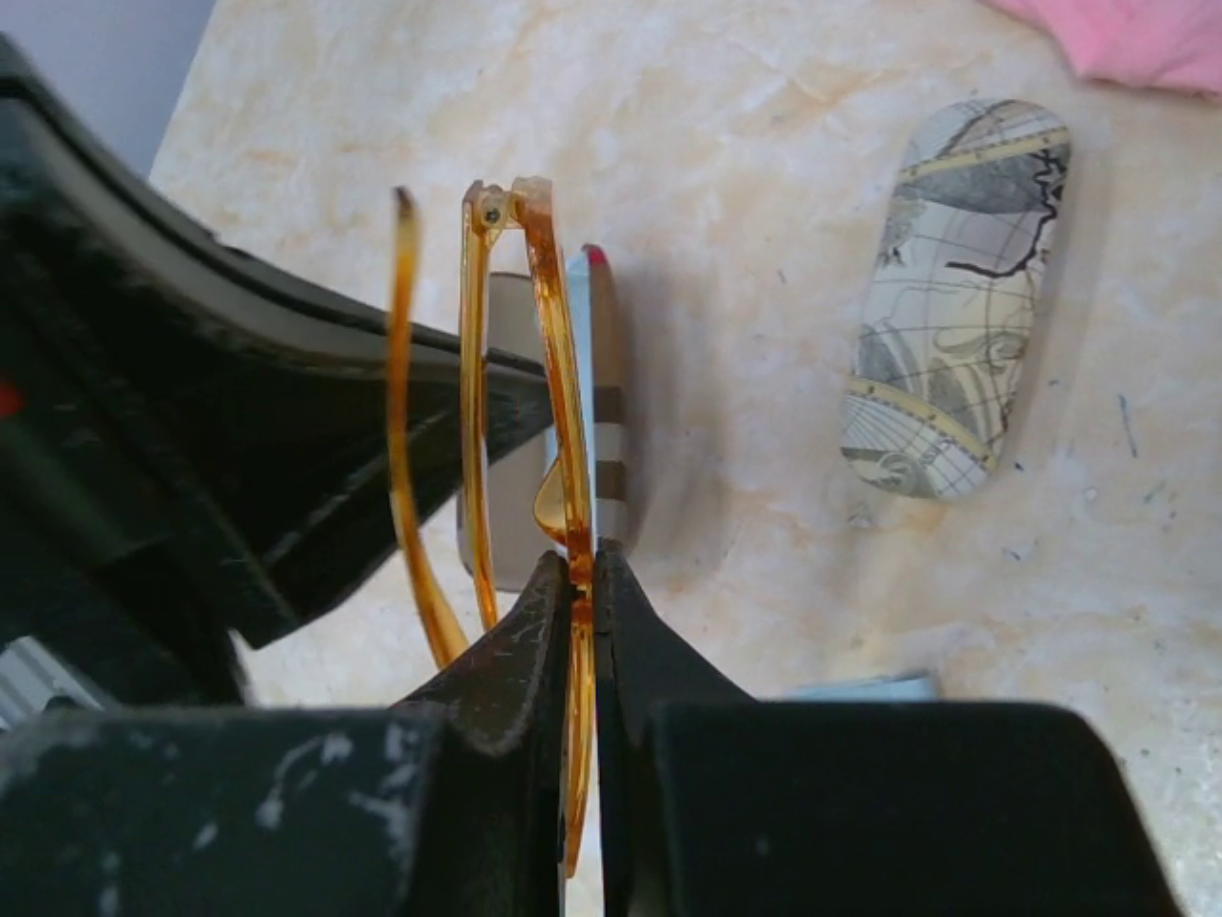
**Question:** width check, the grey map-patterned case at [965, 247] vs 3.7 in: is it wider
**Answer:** no

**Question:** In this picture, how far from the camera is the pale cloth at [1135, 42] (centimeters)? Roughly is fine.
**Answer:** approx. 28 cm

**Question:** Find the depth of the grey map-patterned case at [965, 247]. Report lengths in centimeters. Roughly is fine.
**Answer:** approx. 28 cm

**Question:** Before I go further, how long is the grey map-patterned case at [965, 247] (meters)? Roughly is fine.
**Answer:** approx. 0.16 m

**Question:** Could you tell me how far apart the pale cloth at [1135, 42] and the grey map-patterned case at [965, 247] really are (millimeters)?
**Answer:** approx. 100 mm

